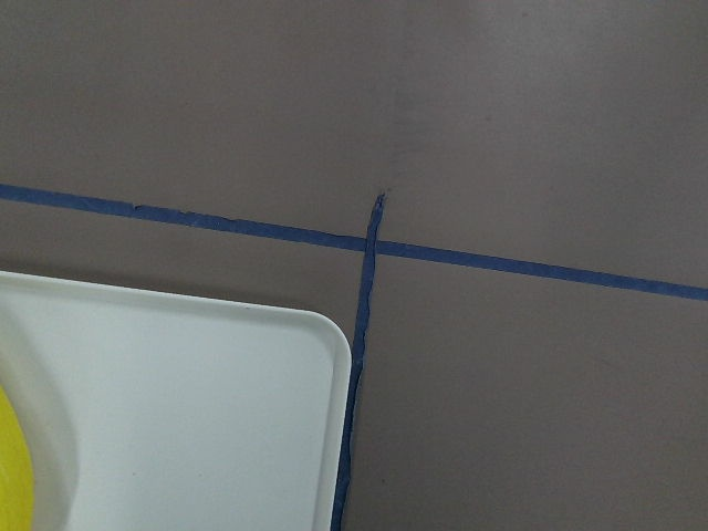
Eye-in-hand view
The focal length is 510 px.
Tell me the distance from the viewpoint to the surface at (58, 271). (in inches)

13.5

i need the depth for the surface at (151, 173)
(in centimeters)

35.8

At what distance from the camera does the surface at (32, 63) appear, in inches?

13.9

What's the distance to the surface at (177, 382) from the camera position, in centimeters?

34.7

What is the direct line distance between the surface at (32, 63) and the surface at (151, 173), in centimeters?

11.0

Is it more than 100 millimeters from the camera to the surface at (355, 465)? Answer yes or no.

yes

